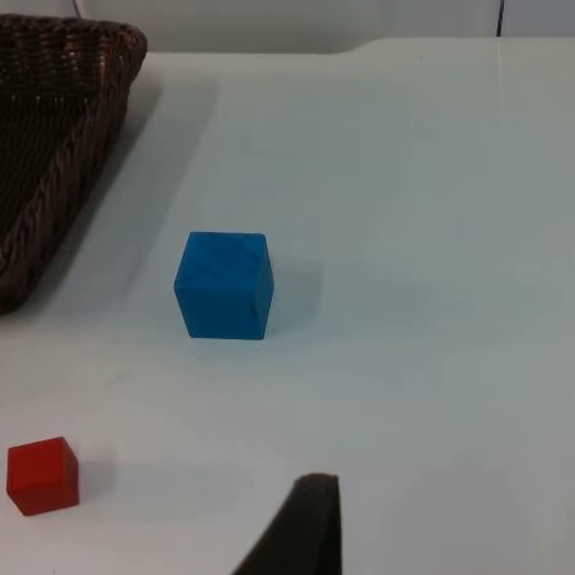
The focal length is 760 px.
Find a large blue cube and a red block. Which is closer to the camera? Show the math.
Large blue cube: at (226, 285), depth ≈ 46.4 cm
Red block: at (44, 474), depth ≈ 40.5 cm
Compare the depths: 40.5 < 46.4
Answer: red block
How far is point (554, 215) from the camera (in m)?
0.573
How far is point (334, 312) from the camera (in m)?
0.513
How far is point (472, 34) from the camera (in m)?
0.735
